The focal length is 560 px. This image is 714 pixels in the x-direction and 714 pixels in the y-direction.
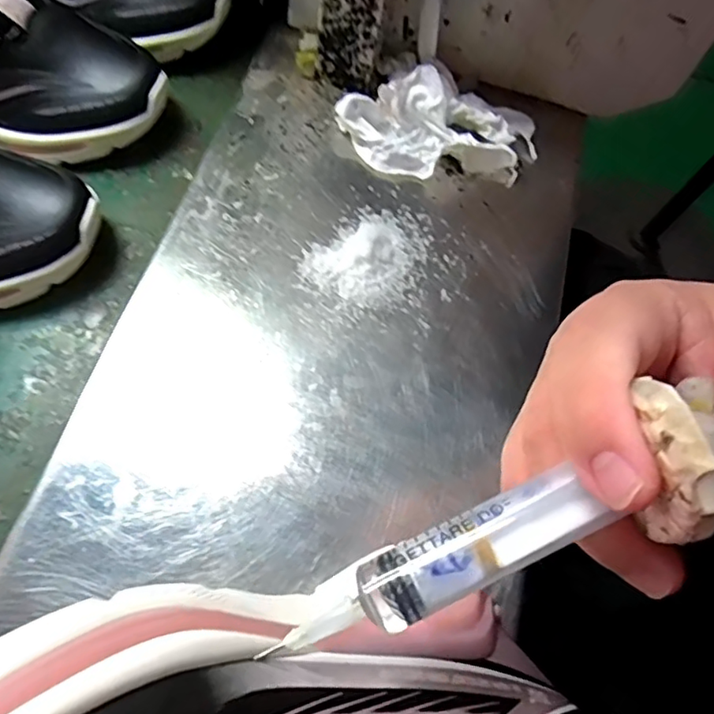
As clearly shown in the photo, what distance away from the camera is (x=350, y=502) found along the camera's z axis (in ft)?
0.897

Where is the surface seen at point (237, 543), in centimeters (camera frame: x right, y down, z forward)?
(-5.6, 8.7, 25.8)

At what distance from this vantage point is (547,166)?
387 mm

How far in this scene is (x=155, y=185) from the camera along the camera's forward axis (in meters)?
0.376

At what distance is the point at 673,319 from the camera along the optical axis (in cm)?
14.9

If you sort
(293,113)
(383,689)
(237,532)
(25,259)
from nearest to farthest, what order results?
(383,689) → (237,532) → (25,259) → (293,113)

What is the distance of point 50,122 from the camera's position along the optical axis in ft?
1.147

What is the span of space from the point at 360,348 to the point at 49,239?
0.180 m

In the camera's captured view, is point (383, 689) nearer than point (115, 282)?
Yes

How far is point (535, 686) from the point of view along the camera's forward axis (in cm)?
17.9

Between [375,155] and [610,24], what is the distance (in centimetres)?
16.4

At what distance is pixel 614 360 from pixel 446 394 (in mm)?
186

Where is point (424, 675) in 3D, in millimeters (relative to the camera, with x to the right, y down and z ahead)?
(18, 87, 151)

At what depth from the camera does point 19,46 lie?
33.3 centimetres

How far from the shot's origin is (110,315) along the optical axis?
0.331 metres

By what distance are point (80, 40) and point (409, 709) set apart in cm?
40.0

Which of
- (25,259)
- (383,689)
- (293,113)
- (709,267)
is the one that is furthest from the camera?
(709,267)

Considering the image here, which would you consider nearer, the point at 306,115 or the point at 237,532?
the point at 237,532

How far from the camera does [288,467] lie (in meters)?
0.276

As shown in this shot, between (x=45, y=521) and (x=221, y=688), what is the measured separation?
18.0cm

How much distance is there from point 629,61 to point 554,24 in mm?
55

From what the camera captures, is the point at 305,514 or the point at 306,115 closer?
the point at 305,514

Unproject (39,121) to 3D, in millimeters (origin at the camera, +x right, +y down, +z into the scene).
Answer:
(-198, -147, 349)
